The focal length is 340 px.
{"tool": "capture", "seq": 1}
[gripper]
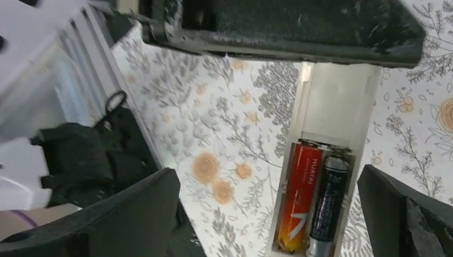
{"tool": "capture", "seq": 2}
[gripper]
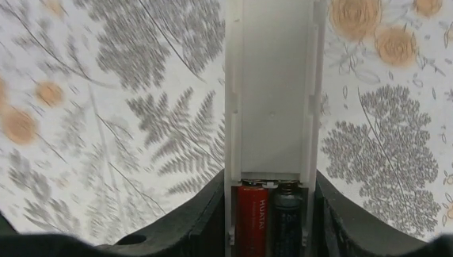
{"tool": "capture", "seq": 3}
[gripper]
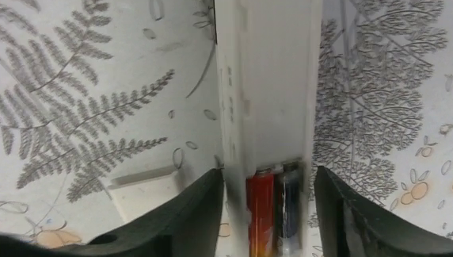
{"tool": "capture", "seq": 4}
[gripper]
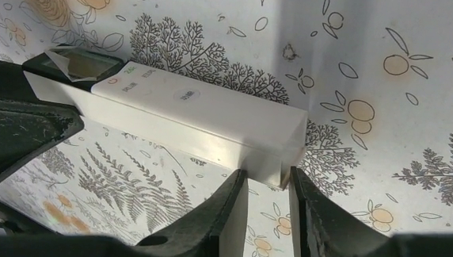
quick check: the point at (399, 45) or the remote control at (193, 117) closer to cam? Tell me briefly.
The point at (399, 45) is in front.

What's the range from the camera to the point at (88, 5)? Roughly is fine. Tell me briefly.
About 18 centimetres.

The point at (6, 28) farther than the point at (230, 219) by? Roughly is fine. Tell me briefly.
The point at (6, 28) is farther by 15 centimetres.

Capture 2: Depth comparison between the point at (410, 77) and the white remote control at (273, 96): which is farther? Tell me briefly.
The point at (410, 77).

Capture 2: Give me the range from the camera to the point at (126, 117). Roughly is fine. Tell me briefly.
Somewhere near 29 centimetres.

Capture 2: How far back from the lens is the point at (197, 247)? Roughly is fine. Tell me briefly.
Somewhere near 8 centimetres.

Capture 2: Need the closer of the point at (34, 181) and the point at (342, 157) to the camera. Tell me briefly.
I'd say the point at (342, 157).

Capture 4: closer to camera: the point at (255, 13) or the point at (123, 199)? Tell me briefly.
I'd say the point at (255, 13).

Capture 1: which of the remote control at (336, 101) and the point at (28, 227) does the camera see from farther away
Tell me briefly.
The point at (28, 227).

